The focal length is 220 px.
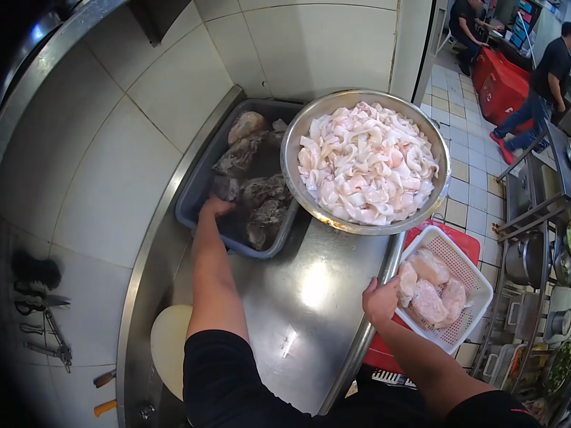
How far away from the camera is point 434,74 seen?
5.579 feet

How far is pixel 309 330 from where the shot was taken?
0.554m

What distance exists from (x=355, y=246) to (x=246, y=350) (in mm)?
451

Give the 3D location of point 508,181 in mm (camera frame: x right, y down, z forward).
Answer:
(1706, -269, 1012)

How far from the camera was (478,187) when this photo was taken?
4.072ft

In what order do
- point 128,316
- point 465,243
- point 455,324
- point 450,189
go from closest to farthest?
point 128,316 < point 455,324 < point 465,243 < point 450,189

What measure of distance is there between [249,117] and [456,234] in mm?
970

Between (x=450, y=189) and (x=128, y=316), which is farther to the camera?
(x=450, y=189)

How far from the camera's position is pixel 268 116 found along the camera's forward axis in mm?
730

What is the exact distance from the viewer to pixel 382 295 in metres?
0.487

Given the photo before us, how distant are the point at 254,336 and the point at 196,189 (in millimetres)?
488

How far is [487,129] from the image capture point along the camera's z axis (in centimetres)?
136.8

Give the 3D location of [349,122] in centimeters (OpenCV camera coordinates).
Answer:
(15.0, -22.5, 48.4)

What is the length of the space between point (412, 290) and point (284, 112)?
78.3 centimetres

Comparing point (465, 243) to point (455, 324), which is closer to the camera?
point (455, 324)

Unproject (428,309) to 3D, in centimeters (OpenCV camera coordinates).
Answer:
(51.3, 35.6, 62.2)

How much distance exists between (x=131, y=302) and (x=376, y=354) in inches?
34.13

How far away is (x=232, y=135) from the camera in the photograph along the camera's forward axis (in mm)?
710

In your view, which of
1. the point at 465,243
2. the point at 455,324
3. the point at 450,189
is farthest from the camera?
the point at 450,189

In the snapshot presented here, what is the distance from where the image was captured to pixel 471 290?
2.033 feet

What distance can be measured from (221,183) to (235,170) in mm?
65

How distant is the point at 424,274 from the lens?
0.691 meters
